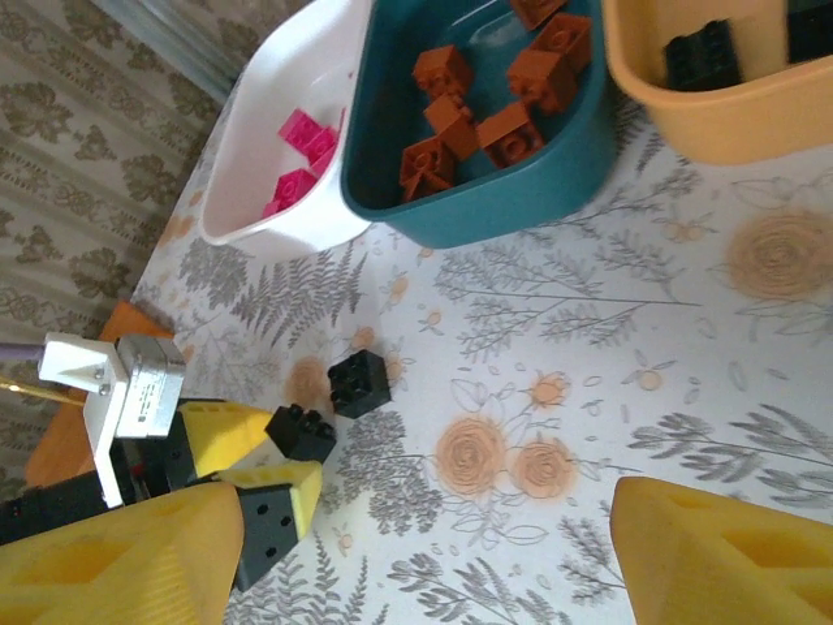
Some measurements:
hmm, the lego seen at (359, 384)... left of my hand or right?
Should be left.

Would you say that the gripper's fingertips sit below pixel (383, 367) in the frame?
Yes.

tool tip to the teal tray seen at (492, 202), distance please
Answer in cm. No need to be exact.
Estimated at 20 centimetres.

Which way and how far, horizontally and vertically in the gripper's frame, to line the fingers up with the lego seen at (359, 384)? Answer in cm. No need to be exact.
It's 4 centimetres left and 9 centimetres down in the gripper's frame.

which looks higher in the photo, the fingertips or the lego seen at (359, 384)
The lego seen at (359, 384) is higher in the photo.

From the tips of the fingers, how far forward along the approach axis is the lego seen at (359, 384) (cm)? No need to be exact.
The lego seen at (359, 384) is 19 centimetres ahead.

